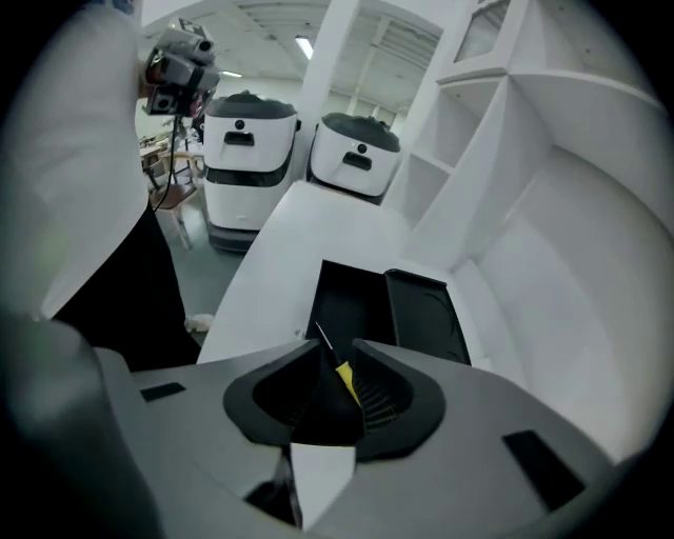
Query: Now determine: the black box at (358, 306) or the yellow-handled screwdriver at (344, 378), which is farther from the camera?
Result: the black box
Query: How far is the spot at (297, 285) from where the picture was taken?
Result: 27.1 centimetres
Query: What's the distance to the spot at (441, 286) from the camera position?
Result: 26.9 centimetres
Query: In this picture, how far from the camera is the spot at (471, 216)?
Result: 30.9 centimetres
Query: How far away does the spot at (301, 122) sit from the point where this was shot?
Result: 101.6 centimetres
